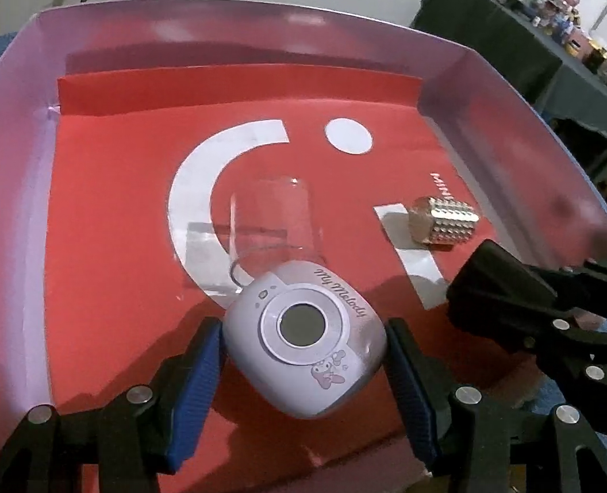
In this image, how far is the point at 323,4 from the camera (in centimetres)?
110.6

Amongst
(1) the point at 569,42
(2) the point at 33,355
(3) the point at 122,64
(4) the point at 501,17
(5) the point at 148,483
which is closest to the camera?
(5) the point at 148,483

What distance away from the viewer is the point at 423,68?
241 millimetres

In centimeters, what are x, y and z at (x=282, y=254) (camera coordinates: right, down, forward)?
(-1.0, 0.4, 16.3)

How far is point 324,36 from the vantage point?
196 mm

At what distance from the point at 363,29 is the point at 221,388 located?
22.2cm

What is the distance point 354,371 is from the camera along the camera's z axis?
99mm

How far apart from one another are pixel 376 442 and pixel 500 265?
0.292 ft

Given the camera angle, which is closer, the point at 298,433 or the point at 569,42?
the point at 298,433

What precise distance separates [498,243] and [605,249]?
0.254 ft

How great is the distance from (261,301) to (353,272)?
2.79 inches

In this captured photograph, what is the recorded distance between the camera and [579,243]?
0.602 ft

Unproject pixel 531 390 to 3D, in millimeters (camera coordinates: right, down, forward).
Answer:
(94, 60, 115)

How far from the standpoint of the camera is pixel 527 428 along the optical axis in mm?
64

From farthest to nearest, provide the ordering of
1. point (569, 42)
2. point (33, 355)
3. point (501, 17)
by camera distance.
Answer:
point (569, 42) > point (501, 17) > point (33, 355)

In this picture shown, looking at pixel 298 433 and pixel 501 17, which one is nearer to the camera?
pixel 298 433

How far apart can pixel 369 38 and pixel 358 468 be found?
9.49 inches

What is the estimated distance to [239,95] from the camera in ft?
0.664

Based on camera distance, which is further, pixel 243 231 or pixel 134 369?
pixel 243 231

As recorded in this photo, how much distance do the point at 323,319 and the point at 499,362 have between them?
4.71 inches

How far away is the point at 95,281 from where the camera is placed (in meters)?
0.128

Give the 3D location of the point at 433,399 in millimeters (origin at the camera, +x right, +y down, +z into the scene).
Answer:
(31, 36, 75)

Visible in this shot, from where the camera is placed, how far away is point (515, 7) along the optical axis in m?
0.995
